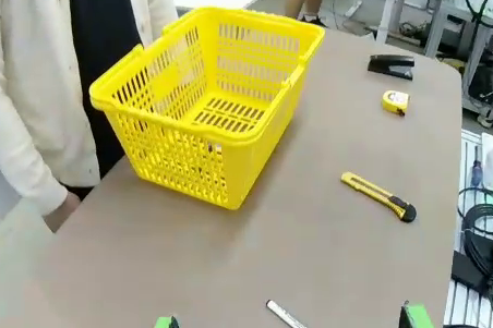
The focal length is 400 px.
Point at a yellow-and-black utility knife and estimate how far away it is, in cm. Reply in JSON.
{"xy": [405, 210], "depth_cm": 63.3}
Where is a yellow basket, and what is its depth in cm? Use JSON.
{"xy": [199, 105], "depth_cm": 76.9}
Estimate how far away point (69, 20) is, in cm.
51.1
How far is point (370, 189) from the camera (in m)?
0.66
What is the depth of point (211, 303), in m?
0.51
